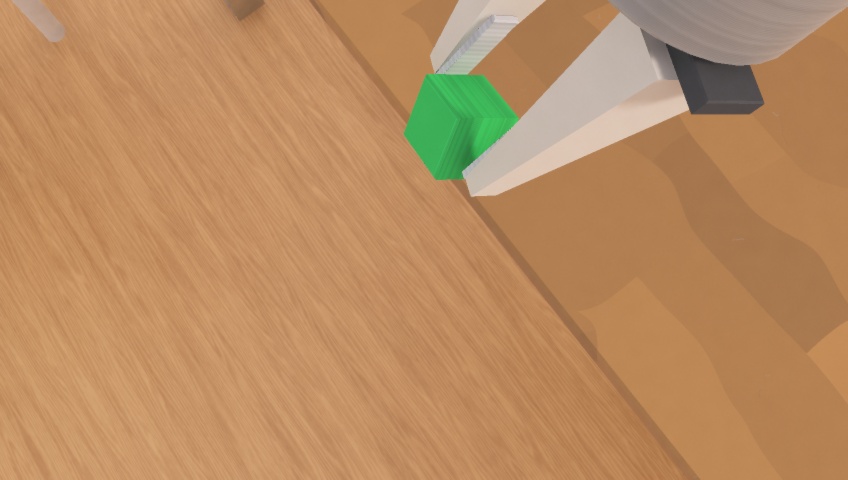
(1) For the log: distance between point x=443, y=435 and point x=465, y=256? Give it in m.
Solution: 0.22 metres
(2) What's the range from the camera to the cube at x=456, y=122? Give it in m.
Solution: 0.34 metres
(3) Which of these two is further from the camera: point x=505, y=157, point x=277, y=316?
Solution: Point x=277, y=316
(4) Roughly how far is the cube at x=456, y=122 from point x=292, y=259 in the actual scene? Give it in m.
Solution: 1.20 metres
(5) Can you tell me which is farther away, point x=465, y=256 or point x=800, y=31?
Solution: Point x=465, y=256
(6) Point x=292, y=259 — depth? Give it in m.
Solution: 1.52 metres
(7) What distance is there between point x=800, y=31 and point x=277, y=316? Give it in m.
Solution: 1.28 metres
